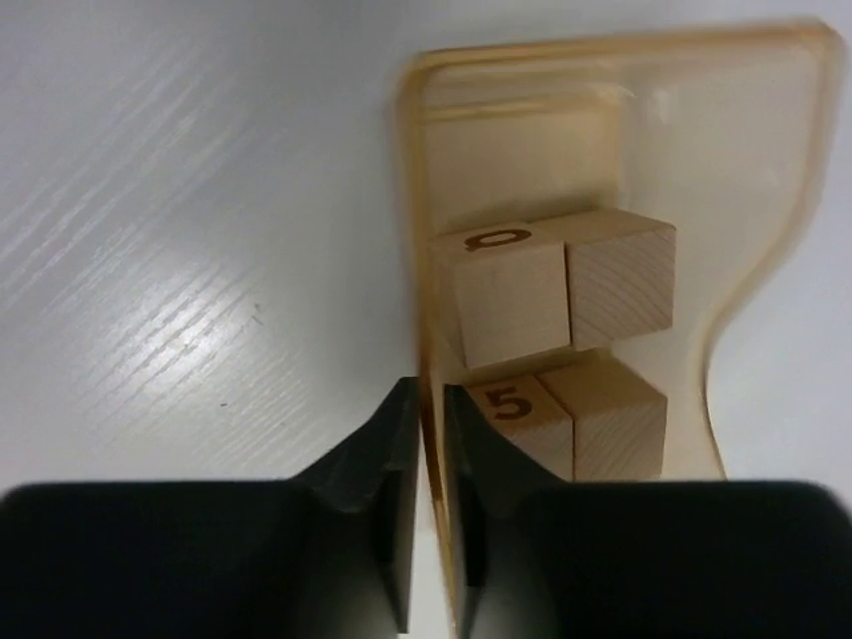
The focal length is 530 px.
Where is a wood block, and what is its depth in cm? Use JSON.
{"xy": [501, 282], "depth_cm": 13.3}
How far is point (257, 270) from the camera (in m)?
0.145
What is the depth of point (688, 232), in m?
0.171
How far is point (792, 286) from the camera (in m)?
0.189
